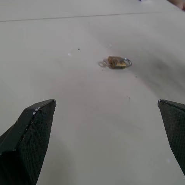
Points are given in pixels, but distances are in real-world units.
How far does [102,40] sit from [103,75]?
0.092 metres

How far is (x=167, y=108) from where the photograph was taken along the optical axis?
0.298 feet

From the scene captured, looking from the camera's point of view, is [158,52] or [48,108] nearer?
[48,108]

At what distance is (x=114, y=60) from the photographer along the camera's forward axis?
0.241 m

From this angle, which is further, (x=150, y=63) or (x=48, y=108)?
(x=150, y=63)

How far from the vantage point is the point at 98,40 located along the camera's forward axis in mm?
277

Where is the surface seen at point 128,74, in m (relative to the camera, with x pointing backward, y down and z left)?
(-0.241, -0.029, -0.057)

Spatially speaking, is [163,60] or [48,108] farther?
[163,60]

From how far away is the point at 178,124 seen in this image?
0.078 m

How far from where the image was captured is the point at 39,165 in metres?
0.072

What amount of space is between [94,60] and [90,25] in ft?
0.343

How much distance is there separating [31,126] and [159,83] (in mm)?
234

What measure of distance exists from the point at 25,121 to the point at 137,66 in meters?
0.229

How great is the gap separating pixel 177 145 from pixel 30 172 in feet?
0.233

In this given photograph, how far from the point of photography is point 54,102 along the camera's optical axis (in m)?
0.101

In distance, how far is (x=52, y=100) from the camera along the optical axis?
0.325 feet

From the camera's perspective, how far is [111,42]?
287mm

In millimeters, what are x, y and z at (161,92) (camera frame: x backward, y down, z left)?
(-239, 0, -107)

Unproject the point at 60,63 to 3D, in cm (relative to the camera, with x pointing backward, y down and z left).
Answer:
(-20.7, -3.9, 4.3)

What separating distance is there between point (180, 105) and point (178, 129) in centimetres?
1.4

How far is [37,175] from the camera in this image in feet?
0.228
